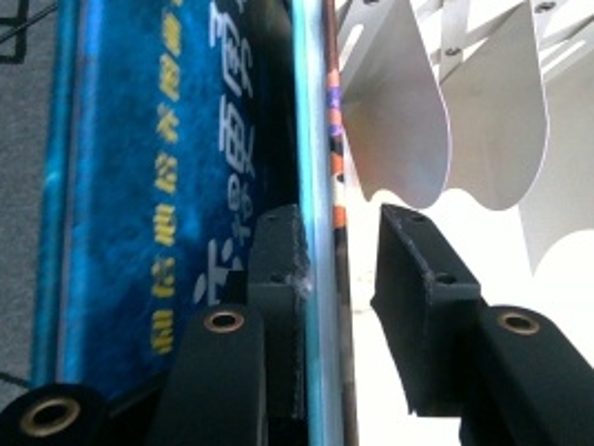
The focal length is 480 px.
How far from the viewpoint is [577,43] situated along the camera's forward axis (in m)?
0.278

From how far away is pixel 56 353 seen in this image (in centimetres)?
7.4

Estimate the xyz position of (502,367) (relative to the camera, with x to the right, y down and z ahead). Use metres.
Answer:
(0.027, 0.019, 0.064)

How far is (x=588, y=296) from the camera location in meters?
0.382

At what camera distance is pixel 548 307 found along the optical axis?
1.228 ft

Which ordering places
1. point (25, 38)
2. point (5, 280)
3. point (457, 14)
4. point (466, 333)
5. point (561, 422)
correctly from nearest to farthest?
point (561, 422)
point (466, 333)
point (457, 14)
point (5, 280)
point (25, 38)

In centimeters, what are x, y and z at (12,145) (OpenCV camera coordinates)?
(-56.2, -15.3, 93.7)

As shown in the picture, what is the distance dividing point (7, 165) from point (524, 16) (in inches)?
38.19

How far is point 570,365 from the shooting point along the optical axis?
0.208 feet

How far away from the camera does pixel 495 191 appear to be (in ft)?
0.913

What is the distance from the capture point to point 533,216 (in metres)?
0.371

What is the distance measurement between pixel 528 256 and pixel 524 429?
358 millimetres

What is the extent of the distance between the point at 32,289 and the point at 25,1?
60.6cm

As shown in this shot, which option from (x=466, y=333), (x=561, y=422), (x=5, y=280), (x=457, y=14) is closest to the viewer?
(x=561, y=422)

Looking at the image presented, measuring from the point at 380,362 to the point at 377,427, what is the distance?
0.042 metres

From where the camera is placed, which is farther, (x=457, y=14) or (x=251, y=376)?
(x=457, y=14)

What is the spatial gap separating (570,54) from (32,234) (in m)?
0.927

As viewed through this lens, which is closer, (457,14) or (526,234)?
(457,14)

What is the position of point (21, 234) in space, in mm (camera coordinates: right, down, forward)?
(-527, 21, 911)

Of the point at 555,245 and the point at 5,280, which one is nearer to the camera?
the point at 555,245

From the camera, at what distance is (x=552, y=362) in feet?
0.209

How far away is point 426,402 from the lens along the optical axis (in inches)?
3.25

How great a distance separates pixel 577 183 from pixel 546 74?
0.076 metres
